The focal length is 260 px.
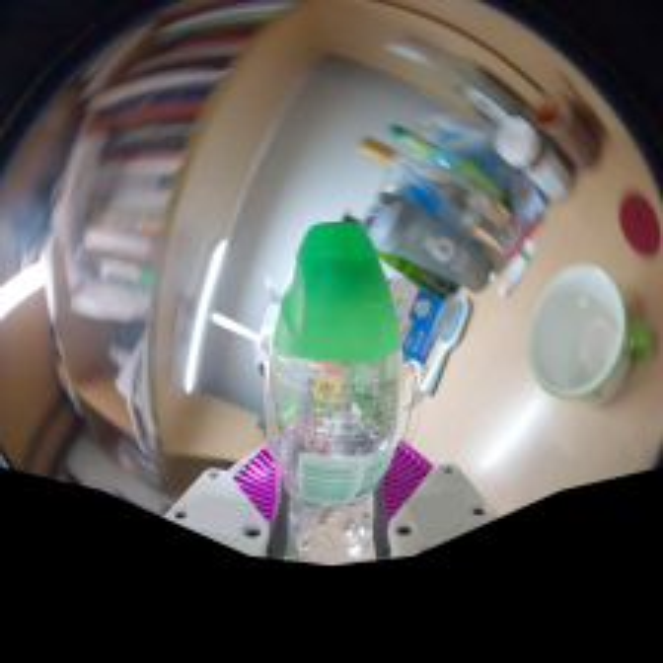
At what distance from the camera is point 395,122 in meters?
0.47

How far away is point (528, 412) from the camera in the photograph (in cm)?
20.8

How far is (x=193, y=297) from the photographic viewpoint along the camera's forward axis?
36.8 cm

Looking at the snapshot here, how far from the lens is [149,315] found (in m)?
0.30

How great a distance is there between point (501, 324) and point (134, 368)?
1.661 feet

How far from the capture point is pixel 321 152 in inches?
20.45

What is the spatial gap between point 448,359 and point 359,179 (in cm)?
45.9

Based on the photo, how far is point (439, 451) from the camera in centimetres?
32.2

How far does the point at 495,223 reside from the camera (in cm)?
30.1

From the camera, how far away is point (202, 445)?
0.57m

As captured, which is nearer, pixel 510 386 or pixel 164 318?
pixel 510 386

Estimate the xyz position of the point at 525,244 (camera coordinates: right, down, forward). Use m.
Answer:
(0.284, -0.126, 0.283)

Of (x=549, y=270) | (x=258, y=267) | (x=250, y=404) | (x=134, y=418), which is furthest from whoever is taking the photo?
(x=250, y=404)

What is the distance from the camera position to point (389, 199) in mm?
318

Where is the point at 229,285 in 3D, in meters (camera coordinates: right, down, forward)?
(-0.284, -0.124, 0.674)

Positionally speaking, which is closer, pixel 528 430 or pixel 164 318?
pixel 528 430

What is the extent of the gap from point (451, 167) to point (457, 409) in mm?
373

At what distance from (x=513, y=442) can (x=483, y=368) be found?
12.4cm

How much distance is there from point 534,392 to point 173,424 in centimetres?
71.8

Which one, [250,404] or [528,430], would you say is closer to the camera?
[528,430]

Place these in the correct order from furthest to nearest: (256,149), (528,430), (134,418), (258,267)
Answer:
(258,267)
(256,149)
(134,418)
(528,430)

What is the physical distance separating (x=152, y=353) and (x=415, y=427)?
450 millimetres

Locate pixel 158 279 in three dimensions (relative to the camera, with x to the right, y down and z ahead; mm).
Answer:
(-231, -67, 283)
